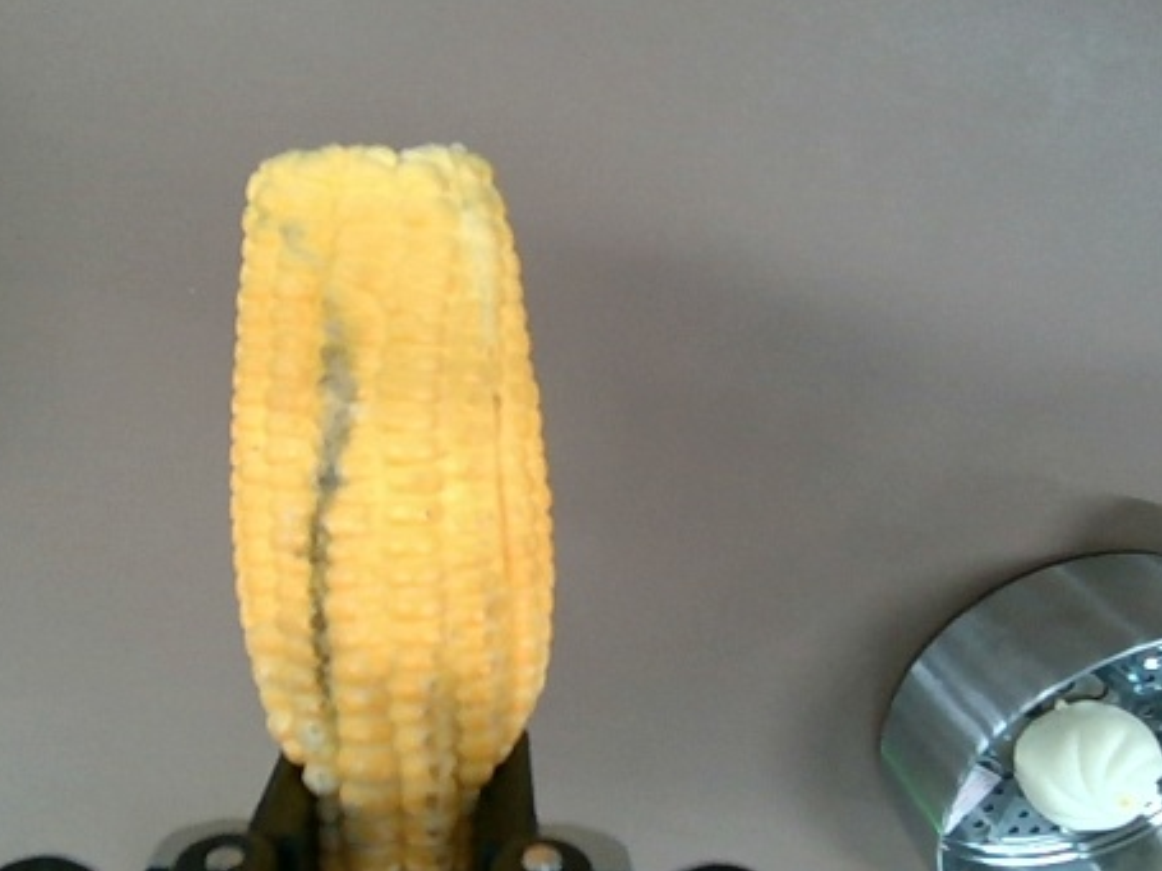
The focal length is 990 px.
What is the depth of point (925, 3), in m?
0.433
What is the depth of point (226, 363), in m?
0.480
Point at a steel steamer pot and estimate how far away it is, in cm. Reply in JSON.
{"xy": [1010, 644], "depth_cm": 52.0}
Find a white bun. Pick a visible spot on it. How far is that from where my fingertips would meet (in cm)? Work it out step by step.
Where the fingertips would meet: at (413, 787), depth ~ 16.4 cm
White bun: at (1094, 762), depth ~ 55.7 cm
Ahead = object depth - fingertip depth = 55.7 - 16.4 = 39.3 cm
Right of the fingertips ~ 36.1 cm
Down from the fingertips ~ 13.1 cm
Straight-line distance = sqrt(ahead**2 + right**2 + down**2) = sqrt(39.3**2 + 36.1**2 + 13.1**2) = 54.9 cm
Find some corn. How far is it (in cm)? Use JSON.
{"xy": [392, 552], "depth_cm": 12.6}
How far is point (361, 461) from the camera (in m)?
0.126
